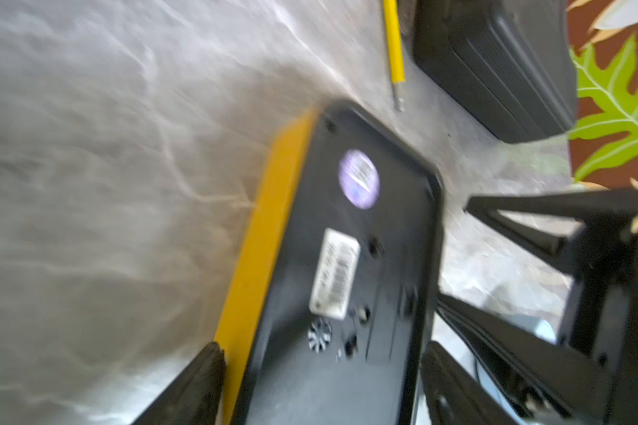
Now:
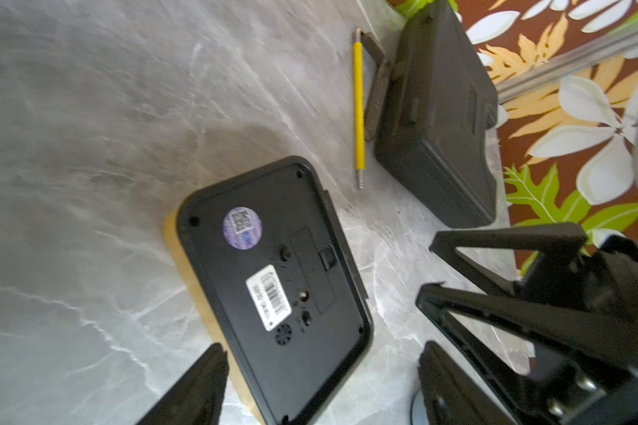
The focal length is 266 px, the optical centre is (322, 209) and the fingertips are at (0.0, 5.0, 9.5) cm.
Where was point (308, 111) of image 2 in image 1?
out of view
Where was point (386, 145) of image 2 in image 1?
[433, 38]
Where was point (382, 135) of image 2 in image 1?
[422, 23]
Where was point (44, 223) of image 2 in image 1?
out of view
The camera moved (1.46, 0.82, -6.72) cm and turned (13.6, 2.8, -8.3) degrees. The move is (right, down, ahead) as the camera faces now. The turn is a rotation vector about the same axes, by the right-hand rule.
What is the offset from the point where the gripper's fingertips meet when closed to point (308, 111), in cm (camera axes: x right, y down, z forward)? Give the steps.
Match in image 1: out of view, so can't triangulate
Depth by eye ≈ 25.0 cm
Right of the camera ≈ -1.3 cm
Down from the camera ≈ -8.6 cm
Offset = (right, down, depth) − fingertips = (-1.3, -8.6, 25.0) − (0.0, 5.0, 9.5) = (-1.3, -13.6, 15.5) cm
Between the fingers? no
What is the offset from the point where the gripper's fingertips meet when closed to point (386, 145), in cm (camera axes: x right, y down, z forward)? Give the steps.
Match in image 1: (433, 38)
Lens distortion: small
Without the rotation = (433, 38) rotated by (-13.6, -2.8, 8.3) degrees = (424, 133)
Disparity in x = 424 − 386 = 38 px
Pixels from centre = 424 − 322 = 102 px
Depth = (focal length × move right − pixels from centre × move ahead) ÷ disparity = (266 × 1.46 − 102 × (-6.72)) ÷ 38 = (388.36 − (-685.44)) ÷ 38 = 1073.8 ÷ 38 = 28.3 cm
Right of the camera ≈ 6.7 cm
Down from the camera ≈ -6.3 cm
Offset = (right, down, depth) − fingertips = (6.7, -6.3, 28.3) − (0.0, 5.0, 9.5) = (6.7, -11.3, 18.8) cm
Between the fingers? no
